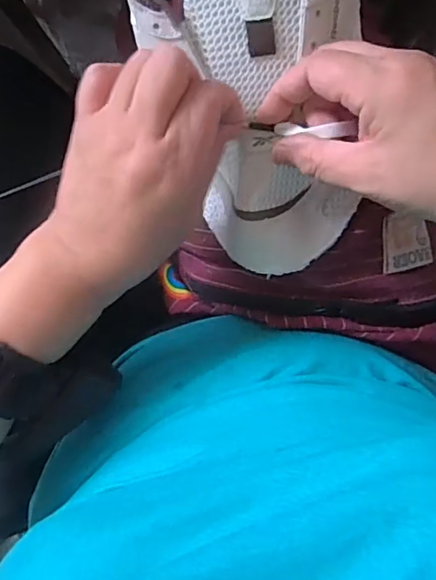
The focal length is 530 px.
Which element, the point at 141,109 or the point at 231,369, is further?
the point at 231,369

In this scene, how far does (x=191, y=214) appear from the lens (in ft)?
0.953

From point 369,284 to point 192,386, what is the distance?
134 millimetres

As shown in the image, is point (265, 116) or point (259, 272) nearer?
point (265, 116)

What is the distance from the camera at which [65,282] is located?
275 mm

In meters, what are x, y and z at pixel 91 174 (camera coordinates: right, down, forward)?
(-0.066, -0.061, 0.270)

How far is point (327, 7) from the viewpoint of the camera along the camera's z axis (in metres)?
0.289

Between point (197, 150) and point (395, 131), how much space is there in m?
0.094

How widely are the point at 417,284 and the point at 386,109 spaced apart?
15.5 cm

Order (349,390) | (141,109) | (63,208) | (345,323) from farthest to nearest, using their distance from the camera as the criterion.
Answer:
(345,323) → (349,390) → (63,208) → (141,109)

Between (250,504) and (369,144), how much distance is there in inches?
6.74

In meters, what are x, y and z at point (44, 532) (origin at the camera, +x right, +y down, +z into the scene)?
(-0.078, 0.107, 0.240)

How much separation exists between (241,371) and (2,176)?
0.227m

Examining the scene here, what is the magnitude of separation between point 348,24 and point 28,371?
0.898 feet

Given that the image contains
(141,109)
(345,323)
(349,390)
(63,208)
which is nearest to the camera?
(141,109)

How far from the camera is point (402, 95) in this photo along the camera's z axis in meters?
0.243

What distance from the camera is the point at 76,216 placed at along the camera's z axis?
0.905 feet

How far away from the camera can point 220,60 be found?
29.5 cm

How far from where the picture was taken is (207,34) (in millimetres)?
290

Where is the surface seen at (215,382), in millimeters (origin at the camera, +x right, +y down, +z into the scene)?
(-3, 56, 330)

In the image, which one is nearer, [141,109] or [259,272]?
[141,109]

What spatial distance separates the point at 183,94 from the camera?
260mm

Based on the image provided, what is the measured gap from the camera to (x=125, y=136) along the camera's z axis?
25.9 centimetres
